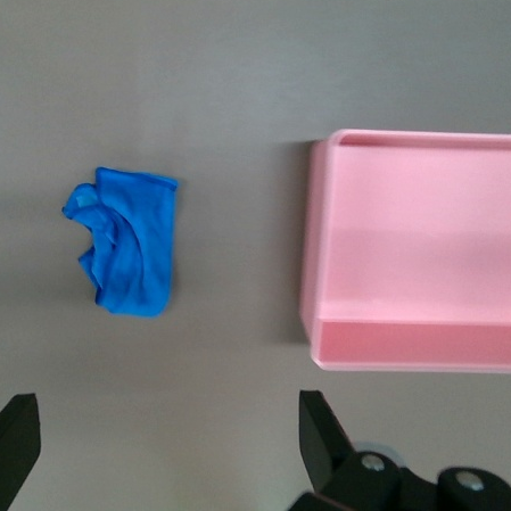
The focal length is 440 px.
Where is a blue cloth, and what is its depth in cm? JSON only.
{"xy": [125, 209], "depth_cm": 49.0}
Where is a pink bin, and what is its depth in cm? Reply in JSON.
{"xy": [431, 274], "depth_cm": 52.5}
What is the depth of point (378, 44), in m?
0.47
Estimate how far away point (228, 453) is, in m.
0.59
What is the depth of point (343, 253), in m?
0.52
